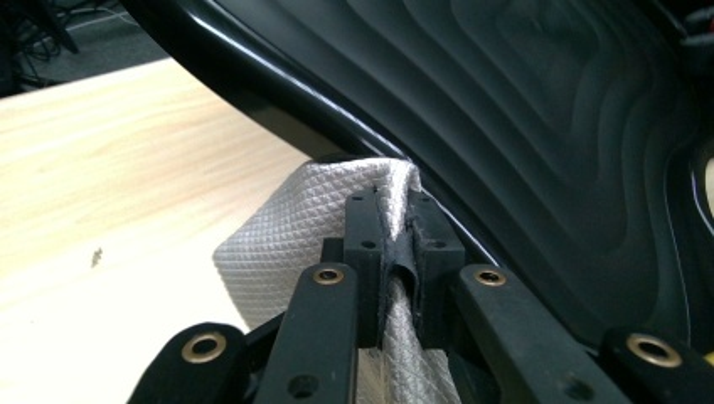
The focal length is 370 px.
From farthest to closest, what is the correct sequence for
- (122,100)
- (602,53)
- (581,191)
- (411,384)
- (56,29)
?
1. (56,29)
2. (122,100)
3. (602,53)
4. (581,191)
5. (411,384)

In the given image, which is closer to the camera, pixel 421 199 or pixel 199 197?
pixel 421 199

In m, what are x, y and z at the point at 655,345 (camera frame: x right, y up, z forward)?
(0.048, -0.023, 0.058)

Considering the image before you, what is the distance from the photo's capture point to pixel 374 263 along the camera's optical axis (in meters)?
0.08

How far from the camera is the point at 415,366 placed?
0.08 m

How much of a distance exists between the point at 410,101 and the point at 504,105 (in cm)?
4.7

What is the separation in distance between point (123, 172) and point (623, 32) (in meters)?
0.38

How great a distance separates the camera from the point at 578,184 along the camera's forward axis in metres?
0.16

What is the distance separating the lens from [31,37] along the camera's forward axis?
1391 millimetres

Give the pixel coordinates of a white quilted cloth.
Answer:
(287, 244)

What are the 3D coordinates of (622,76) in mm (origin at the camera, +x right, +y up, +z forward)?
(154, 73, 210)

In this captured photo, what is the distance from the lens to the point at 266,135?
343 mm

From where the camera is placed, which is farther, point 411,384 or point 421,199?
point 421,199

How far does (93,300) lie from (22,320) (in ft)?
0.14

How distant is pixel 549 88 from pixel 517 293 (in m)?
0.14

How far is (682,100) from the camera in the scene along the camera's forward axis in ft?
0.77

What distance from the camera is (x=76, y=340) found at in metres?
0.23

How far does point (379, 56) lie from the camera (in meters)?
0.14
